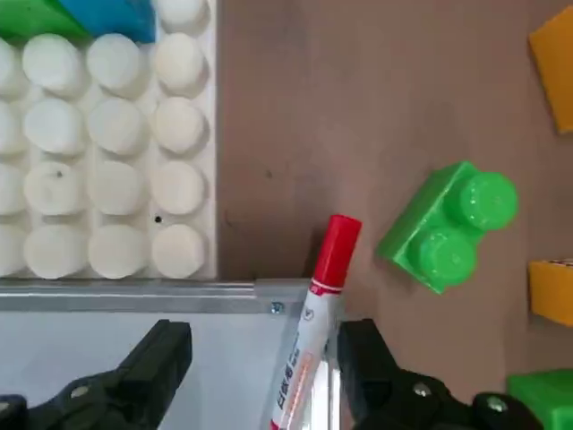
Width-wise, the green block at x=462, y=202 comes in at 59 mm.
